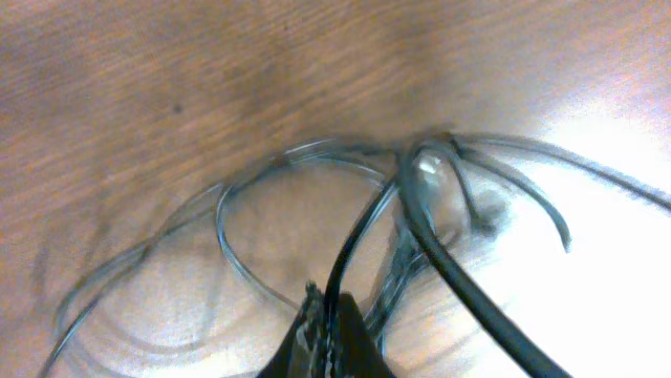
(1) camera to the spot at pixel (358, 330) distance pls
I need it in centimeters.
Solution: 7 cm.
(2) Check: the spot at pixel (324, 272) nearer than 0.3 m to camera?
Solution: Yep.
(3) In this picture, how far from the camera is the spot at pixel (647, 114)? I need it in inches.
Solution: 9 in.
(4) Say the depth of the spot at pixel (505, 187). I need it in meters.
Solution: 0.23 m.
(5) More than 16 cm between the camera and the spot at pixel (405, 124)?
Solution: Yep.
